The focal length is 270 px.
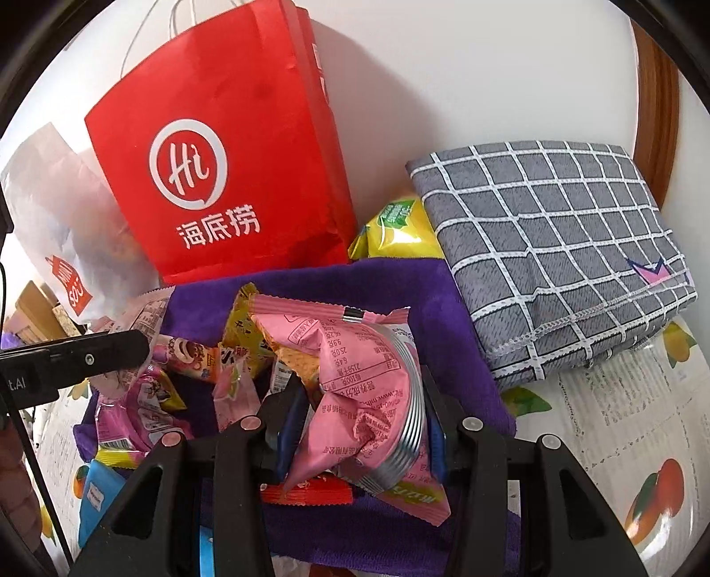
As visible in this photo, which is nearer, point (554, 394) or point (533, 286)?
point (554, 394)

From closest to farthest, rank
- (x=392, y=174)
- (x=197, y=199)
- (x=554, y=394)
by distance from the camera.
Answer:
(x=554, y=394), (x=197, y=199), (x=392, y=174)

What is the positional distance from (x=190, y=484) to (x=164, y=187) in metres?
0.24

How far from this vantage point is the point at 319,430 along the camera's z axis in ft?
0.25

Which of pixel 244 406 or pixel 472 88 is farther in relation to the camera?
pixel 472 88

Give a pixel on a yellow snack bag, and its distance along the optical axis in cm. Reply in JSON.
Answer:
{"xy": [395, 231], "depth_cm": 23.7}

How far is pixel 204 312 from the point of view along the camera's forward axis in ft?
0.85

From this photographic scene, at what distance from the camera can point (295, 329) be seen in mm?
96

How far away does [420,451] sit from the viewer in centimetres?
7.6

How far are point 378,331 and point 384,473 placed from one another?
50 millimetres

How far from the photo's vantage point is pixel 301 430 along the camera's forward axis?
83 millimetres

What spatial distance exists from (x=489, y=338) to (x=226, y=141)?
0.761ft

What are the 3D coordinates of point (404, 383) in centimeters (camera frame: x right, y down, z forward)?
(1.4, 2.5, 8.2)

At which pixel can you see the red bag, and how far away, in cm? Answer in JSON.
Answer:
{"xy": [213, 178], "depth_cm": 18.1}

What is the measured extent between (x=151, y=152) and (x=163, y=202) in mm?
52

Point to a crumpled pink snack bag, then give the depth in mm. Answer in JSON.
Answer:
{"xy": [360, 391], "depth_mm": 82}

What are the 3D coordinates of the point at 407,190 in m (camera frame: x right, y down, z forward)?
(0.052, -0.124, 0.282)

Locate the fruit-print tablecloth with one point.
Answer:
[621, 422]

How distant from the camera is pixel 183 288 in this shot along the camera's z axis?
0.26 m

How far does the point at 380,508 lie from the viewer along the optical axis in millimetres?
117

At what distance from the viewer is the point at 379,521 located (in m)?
0.11

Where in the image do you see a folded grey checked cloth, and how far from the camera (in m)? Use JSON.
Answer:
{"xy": [555, 249], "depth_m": 0.188}
